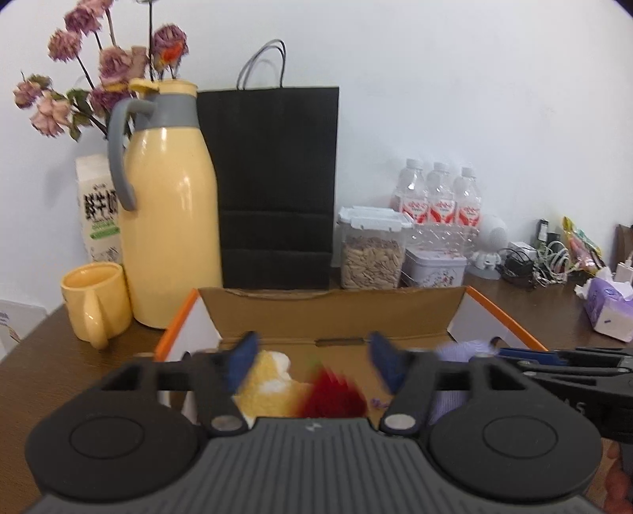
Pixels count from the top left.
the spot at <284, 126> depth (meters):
0.413
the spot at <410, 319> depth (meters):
0.345
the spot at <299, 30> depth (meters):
0.443
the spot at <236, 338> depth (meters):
0.329
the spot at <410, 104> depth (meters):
0.508
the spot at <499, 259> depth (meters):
0.583
